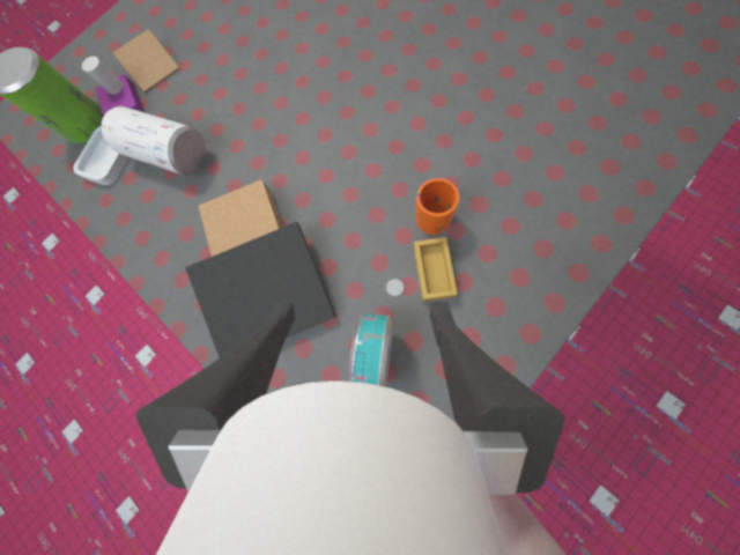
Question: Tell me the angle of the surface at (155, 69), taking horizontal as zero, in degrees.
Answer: 18

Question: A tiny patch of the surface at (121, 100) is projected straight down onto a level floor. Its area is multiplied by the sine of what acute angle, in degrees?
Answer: 90

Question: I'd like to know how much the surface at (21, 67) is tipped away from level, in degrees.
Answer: 0

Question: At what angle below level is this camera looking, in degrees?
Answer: 74

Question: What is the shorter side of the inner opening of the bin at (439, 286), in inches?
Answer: 1

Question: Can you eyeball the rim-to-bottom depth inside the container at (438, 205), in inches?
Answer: 2

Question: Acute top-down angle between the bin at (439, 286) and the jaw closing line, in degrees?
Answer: 83

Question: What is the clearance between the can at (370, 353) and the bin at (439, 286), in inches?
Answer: 2

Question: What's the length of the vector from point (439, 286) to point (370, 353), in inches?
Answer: 5

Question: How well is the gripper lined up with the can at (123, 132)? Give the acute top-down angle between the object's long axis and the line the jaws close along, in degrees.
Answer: 22

